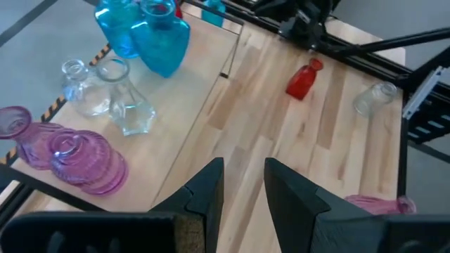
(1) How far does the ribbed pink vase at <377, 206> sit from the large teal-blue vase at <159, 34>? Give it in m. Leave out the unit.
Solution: 0.489
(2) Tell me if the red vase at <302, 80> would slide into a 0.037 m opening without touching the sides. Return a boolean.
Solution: False
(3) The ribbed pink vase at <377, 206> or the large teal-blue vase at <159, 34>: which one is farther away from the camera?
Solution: ribbed pink vase
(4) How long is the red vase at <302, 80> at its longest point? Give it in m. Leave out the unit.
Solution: 0.112
